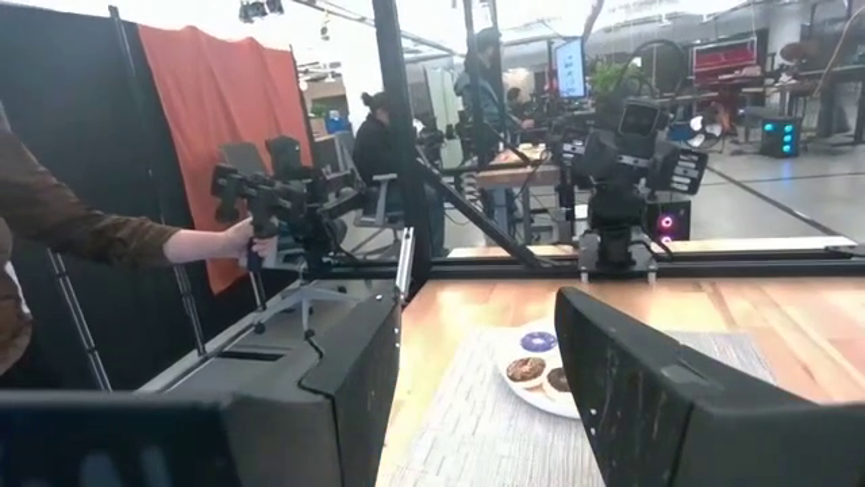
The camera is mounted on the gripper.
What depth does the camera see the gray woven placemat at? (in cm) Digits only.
45.0

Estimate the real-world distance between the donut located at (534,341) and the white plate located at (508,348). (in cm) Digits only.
3.5

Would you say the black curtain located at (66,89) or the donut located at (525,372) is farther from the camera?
black curtain

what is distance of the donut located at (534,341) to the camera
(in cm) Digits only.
56.6

